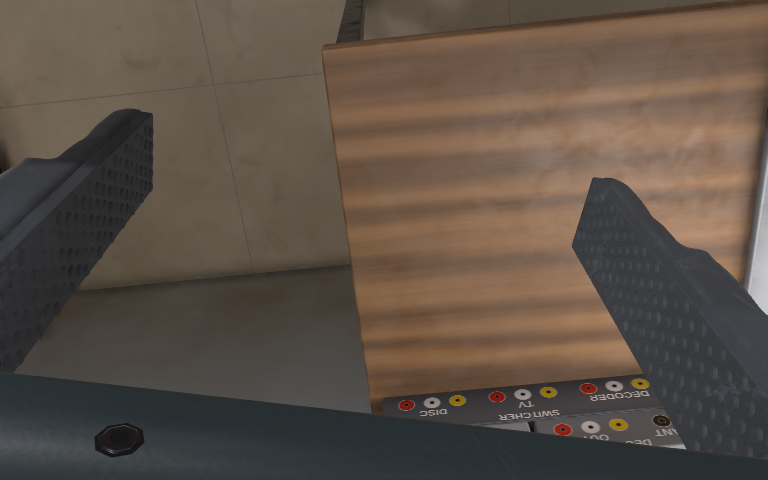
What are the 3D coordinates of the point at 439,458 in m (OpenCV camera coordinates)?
(0.006, 0.024, 0.075)

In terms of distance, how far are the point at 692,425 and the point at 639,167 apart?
1.944 ft

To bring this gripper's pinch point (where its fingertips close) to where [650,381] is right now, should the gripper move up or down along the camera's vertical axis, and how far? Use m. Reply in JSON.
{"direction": "down", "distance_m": 0.049}

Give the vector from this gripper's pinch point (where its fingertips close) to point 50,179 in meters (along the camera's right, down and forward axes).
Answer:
(-0.066, 0.005, -0.063)

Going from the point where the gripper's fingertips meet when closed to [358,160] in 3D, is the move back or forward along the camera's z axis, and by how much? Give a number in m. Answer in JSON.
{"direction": "forward", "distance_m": 0.470}

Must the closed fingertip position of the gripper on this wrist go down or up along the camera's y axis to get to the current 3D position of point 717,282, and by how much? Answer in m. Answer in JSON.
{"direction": "down", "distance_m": 0.026}

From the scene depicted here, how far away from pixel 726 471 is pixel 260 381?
1.198 meters

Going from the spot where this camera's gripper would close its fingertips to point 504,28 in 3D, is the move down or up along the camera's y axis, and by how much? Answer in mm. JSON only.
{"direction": "up", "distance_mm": 176}

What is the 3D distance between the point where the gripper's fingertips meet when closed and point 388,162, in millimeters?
476

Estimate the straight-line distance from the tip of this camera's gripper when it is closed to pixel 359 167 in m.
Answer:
0.477

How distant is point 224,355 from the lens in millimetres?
1313

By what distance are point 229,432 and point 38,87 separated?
1527 millimetres

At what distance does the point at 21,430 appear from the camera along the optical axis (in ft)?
0.227

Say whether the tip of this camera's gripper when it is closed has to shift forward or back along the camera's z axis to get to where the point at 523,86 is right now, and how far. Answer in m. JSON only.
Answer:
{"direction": "forward", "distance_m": 0.441}

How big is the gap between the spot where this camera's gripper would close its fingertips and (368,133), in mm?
467

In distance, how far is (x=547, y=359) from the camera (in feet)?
2.582

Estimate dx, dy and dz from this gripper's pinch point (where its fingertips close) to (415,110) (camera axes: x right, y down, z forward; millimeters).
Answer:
(33, -105, 449)

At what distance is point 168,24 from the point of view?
1.350 meters

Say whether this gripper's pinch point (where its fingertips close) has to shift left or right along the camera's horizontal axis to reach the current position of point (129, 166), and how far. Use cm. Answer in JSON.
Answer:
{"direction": "left", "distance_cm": 6.2}

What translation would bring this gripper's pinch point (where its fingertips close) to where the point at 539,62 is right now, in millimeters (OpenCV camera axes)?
(147, -146, 431)
